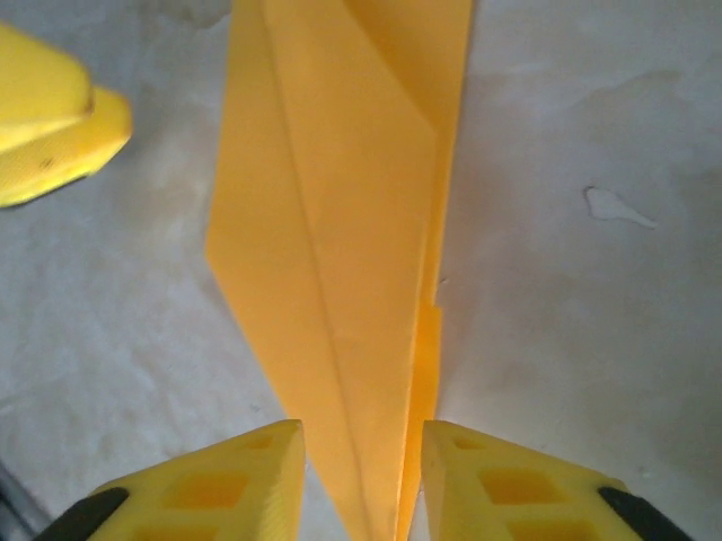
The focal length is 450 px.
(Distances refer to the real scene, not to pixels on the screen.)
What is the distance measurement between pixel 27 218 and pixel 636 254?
31.0 centimetres

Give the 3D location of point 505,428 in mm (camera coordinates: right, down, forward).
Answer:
(38, 40, 116)

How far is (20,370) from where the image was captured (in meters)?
0.272

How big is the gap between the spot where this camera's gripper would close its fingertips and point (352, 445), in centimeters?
5.1

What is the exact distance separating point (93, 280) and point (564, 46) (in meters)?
0.228

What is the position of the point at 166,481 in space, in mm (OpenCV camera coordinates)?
(-29, 31, 66)

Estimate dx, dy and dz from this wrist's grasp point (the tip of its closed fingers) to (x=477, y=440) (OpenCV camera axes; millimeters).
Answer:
(20, -6, -14)

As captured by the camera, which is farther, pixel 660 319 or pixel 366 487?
pixel 366 487

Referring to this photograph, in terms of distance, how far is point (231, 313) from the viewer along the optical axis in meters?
0.170

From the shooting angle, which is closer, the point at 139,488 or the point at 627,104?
the point at 139,488

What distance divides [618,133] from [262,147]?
0.369ft

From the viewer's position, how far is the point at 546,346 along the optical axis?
11.0cm

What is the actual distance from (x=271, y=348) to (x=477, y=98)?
0.346ft

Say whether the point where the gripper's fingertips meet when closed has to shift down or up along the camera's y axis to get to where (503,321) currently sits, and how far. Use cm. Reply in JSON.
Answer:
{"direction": "up", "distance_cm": 2.3}

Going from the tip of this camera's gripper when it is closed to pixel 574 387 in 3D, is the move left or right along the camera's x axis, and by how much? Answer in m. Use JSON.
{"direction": "right", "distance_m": 0.051}

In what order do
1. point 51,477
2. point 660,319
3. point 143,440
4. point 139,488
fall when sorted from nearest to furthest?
1. point 139,488
2. point 660,319
3. point 143,440
4. point 51,477

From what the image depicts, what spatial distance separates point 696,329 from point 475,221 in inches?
2.15

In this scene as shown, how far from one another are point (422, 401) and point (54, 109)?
0.426ft

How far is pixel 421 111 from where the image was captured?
0.126 meters

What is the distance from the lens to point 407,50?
5.04 inches

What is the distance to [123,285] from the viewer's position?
0.209m

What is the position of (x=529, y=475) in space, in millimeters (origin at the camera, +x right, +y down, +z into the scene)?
(27, 32, 70)

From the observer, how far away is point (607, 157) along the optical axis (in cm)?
10.2

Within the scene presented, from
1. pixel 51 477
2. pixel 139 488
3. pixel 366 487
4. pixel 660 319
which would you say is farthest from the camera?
pixel 51 477

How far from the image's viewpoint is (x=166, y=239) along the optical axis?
191 millimetres

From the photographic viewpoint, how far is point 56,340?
24.6 cm

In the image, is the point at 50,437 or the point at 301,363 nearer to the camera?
the point at 301,363
